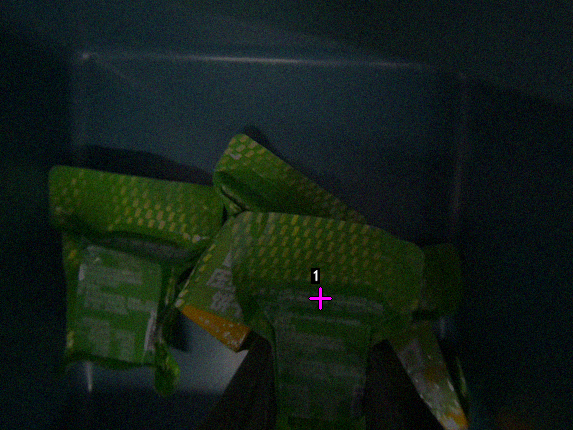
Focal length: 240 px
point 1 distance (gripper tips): 3.2 centimetres.
